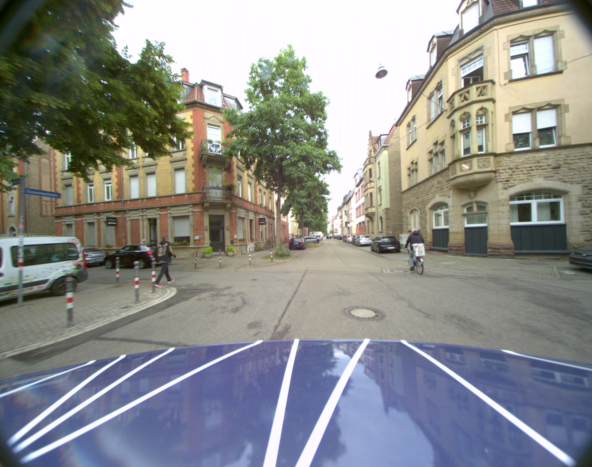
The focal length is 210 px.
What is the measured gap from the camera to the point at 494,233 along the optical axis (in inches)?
424

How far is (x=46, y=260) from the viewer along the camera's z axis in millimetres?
6754

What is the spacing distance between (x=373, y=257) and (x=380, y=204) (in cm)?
1476

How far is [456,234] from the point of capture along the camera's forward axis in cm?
1216

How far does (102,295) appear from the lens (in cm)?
662

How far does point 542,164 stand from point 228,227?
742 inches

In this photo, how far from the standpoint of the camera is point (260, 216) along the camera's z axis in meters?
24.0

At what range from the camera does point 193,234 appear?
15.9m

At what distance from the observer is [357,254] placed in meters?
16.9

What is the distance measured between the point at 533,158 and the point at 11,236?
4533 cm

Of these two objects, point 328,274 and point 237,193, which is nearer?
point 328,274

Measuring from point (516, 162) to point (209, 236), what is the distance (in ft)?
62.6

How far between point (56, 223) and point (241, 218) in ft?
80.1

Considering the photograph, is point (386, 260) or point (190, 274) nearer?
point (190, 274)

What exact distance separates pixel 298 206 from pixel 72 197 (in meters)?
22.8

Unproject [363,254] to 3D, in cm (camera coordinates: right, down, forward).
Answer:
(538, 154, 1699)

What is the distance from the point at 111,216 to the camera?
18301 mm

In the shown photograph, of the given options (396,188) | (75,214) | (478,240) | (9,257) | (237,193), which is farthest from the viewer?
(396,188)

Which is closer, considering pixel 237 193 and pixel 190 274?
pixel 190 274

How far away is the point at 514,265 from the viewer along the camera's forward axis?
30.8 feet

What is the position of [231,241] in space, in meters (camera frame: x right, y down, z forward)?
(-5.38, 0.49, 16.93)

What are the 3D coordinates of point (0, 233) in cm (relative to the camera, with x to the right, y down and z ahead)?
(-3401, -26, 2383)

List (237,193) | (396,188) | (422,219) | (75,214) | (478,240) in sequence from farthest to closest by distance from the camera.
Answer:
(396,188) → (75,214) → (237,193) → (422,219) → (478,240)
